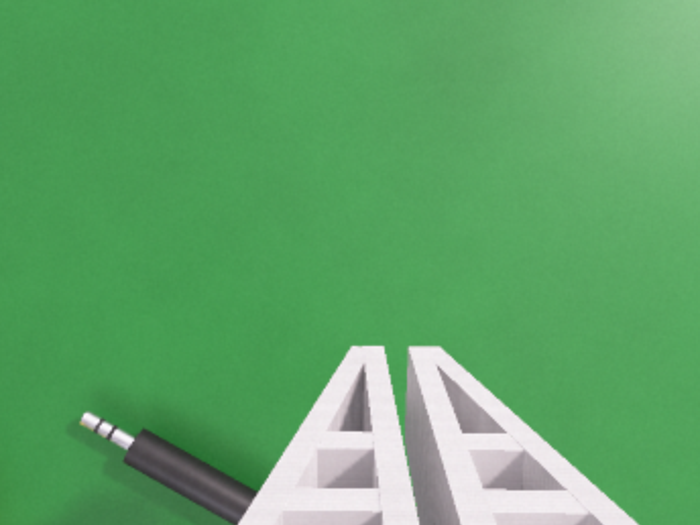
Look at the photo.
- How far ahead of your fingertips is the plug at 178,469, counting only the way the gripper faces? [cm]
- About 3.7 cm.
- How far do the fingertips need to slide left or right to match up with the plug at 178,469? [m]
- Left: 0.045 m.
